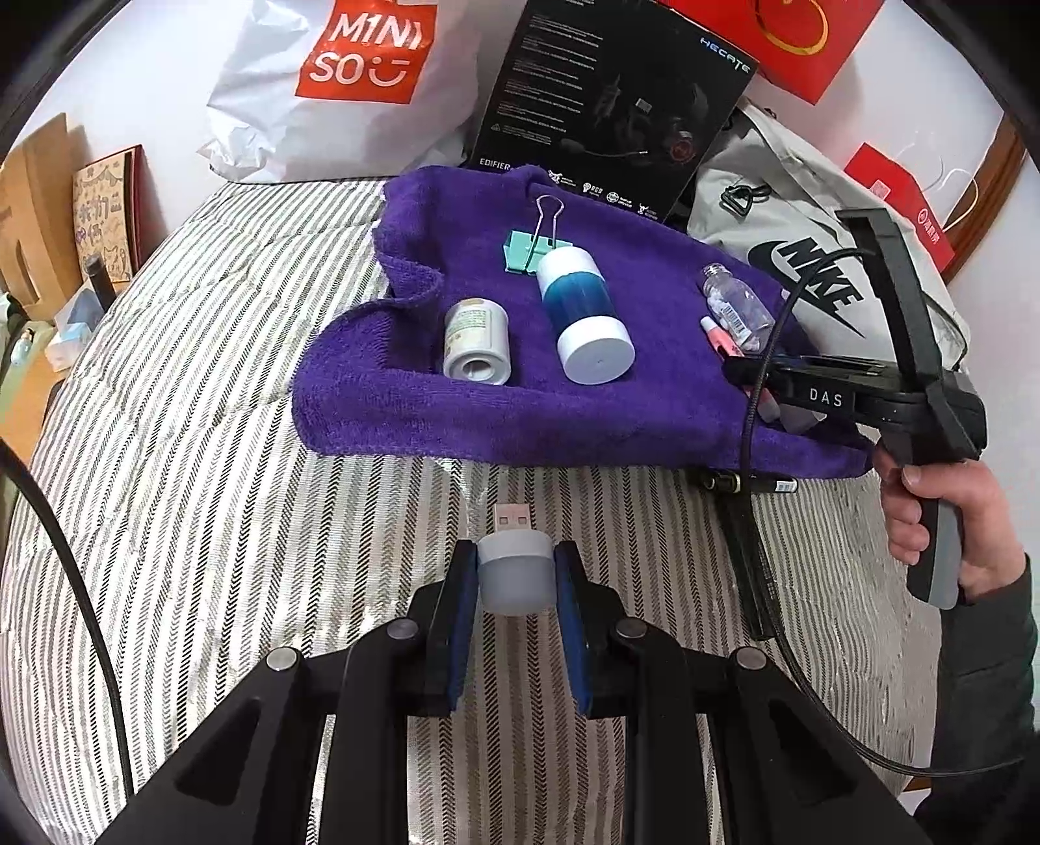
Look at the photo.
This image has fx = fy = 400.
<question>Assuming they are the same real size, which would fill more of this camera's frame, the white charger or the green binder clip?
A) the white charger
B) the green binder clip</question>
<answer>A</answer>
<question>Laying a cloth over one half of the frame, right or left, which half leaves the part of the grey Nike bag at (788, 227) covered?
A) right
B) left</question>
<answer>A</answer>
